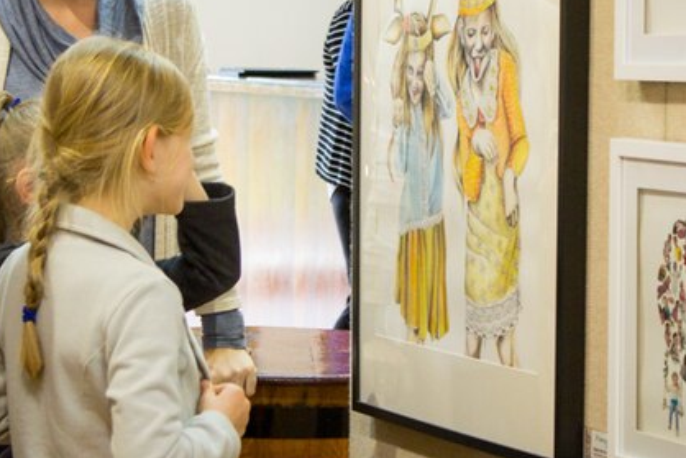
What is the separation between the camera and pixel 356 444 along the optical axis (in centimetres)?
271

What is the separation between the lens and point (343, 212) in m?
5.44

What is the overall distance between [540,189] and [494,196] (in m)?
0.10

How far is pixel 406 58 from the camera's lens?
2.47 m

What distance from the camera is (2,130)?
213 cm

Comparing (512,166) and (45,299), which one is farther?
(512,166)

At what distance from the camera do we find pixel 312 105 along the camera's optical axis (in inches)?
278

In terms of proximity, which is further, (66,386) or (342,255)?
(342,255)

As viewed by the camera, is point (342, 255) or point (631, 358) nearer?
point (631, 358)

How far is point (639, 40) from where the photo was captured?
209 centimetres

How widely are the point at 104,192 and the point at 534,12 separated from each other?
733 mm

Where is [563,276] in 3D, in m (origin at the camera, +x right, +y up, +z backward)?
(0.31, -0.07, -2.23)

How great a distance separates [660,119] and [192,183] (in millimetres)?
617

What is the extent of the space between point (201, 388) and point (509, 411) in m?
0.62

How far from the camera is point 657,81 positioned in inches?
82.4

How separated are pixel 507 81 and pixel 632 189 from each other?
28 cm

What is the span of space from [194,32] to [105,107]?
0.59 metres

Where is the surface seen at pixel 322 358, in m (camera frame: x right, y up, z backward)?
(-0.04, -0.26, -3.22)

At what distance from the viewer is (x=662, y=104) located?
82.4 inches

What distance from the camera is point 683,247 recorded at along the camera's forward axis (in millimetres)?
2051

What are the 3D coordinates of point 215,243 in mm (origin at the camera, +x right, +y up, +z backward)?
(-166, -19, -2085)

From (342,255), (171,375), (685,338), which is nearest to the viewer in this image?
(171,375)

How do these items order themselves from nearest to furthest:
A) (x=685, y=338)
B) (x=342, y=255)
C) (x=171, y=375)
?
(x=171, y=375)
(x=685, y=338)
(x=342, y=255)
